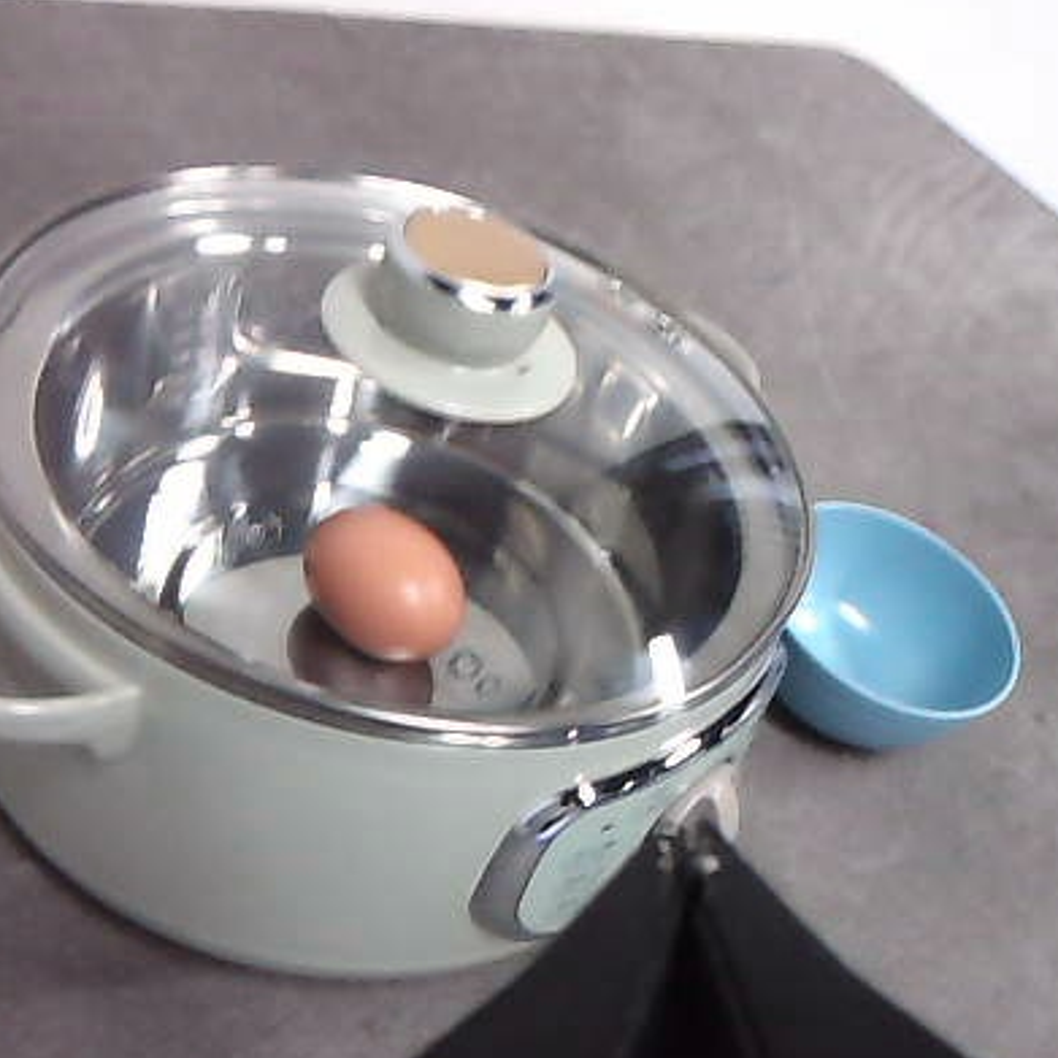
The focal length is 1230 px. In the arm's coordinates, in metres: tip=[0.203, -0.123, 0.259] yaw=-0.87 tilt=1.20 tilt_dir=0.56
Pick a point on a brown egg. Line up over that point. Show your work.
Brown egg: at (388, 583)
Where the gripper would land: below the picture
Offset right in the picture ≈ -0.039 m
Offset up in the picture ≈ 0.206 m
Picture right, in the arm's axes = (cos(yaw), sin(yaw)) = (cos(-0.87), sin(-0.87)) = (0.645, -0.764)
Picture up, in the arm's axes = (-sin(yaw), cos(yaw)) = (0.764, 0.645)
Move = offset right × picture right + offset up × picture up = -0.039 × (0.645, -0.764) + 0.206 × (0.764, 0.645) = (0.132, 0.163) m
Target = tip + move = (0.203, -0.123) + (0.132, 0.163) = (0.335, 0.040) m
Length of the move = √(0.132² + 0.163²) = 0.210 m
Lined up before moving (within 0.02 m)? 0.210 ≥ 0.02, so no
